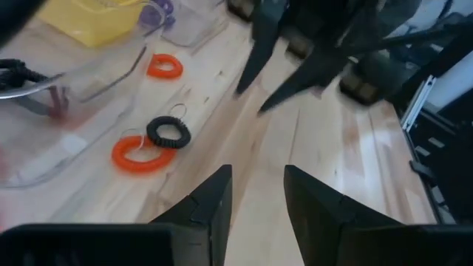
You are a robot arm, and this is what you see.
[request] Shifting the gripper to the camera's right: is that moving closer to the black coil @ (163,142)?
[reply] no
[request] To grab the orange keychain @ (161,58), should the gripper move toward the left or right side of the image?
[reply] left
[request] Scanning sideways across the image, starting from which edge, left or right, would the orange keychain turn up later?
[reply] right
